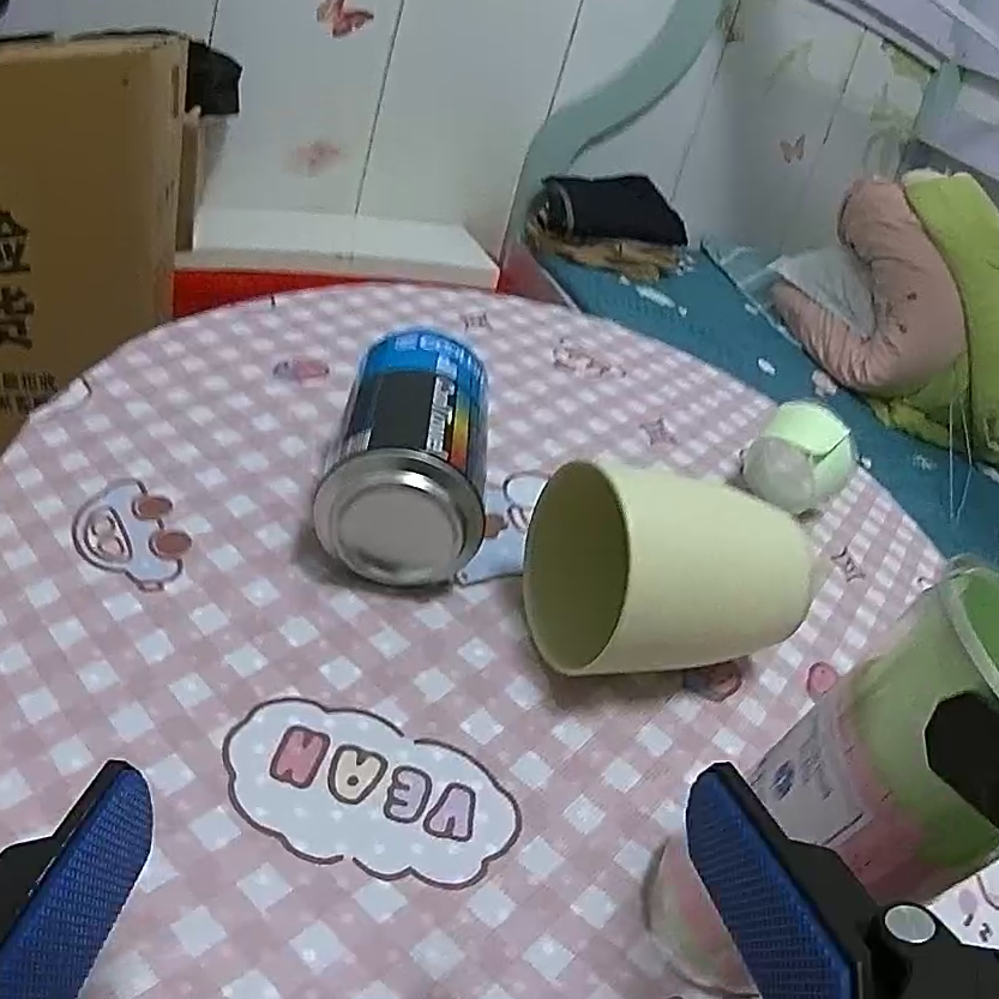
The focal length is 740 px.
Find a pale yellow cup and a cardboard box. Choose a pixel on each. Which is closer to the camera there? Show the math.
Pale yellow cup: pixel (667, 572), depth: about 23.8 cm
Cardboard box: pixel (17, 260), depth: about 87.3 cm
Compare the depths: 23.8 < 87.3
Closer: pale yellow cup
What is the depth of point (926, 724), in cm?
12.0
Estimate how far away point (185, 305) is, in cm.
131.6
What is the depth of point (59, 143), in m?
0.766
